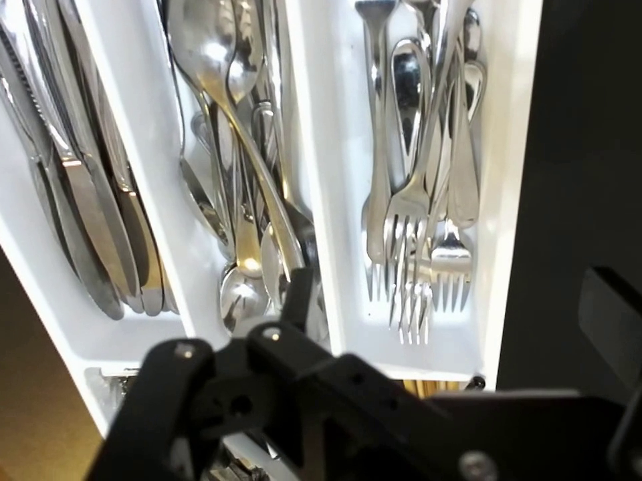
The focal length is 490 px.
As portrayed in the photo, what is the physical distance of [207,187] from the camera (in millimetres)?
294

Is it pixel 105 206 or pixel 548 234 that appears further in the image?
pixel 105 206

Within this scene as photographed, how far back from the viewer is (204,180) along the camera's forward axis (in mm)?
292

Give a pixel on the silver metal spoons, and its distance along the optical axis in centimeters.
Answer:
(204, 39), 24.8 centimeters

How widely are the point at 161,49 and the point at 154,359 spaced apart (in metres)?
0.20

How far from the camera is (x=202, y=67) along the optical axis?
0.835ft

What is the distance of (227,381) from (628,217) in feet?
0.83

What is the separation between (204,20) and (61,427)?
1.292 feet

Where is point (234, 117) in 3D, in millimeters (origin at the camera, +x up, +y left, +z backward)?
(66, 46, -266)

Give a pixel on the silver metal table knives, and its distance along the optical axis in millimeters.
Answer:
[97,227], 320 millimeters

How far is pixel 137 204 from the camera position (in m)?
0.31

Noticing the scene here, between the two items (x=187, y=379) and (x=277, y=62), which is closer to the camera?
(x=187, y=379)

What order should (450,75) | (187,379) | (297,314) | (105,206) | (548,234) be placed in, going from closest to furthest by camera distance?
(187,379)
(297,314)
(450,75)
(548,234)
(105,206)

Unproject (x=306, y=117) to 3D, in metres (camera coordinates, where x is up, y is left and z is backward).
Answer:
(0.056, 0.006, -0.225)

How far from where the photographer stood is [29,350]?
414 millimetres

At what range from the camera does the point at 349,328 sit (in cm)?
29.9

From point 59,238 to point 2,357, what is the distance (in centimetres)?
17.1

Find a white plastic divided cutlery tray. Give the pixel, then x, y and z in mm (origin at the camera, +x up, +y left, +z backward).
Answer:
(504,200), at (20, -91, -236)

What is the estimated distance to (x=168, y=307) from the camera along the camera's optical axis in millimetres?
352

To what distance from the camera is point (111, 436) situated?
0.09 m

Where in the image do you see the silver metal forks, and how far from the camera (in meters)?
(408, 208), 0.280 meters

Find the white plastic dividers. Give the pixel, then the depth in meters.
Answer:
(324, 221), 0.255 meters
